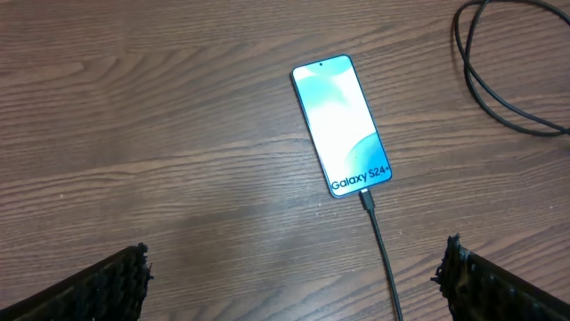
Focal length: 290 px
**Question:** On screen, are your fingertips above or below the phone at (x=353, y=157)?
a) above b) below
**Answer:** b)

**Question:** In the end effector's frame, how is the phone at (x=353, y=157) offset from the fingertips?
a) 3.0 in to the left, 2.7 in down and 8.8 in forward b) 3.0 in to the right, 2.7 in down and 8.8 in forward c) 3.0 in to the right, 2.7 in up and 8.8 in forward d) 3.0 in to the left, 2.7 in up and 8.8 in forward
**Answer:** b)

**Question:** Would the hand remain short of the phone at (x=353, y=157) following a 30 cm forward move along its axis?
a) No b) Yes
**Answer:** a)

